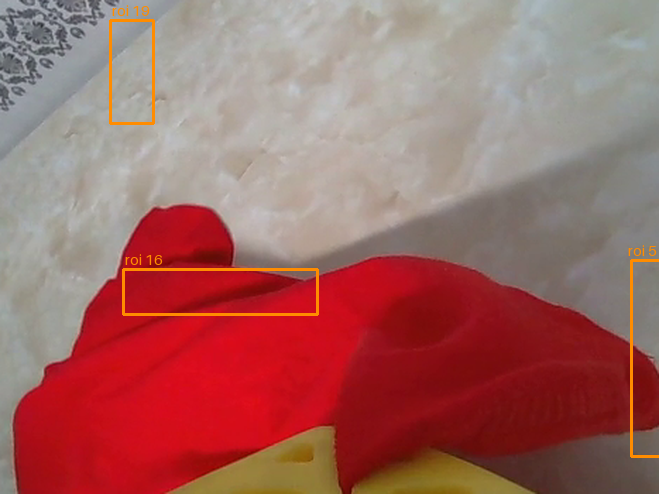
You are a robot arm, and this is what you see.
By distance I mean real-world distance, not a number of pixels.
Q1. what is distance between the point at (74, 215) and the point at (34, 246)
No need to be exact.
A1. about 7 cm

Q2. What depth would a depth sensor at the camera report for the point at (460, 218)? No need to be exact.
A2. about 30 cm

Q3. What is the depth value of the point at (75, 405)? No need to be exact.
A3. about 35 cm

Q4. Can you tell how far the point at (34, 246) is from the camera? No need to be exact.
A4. about 60 cm

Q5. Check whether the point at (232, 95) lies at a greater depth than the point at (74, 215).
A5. no

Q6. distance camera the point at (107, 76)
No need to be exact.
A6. about 62 cm

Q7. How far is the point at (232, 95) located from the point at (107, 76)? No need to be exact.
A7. about 24 cm

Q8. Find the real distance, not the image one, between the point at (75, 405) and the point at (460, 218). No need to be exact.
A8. about 26 cm

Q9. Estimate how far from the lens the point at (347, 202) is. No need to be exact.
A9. about 35 cm

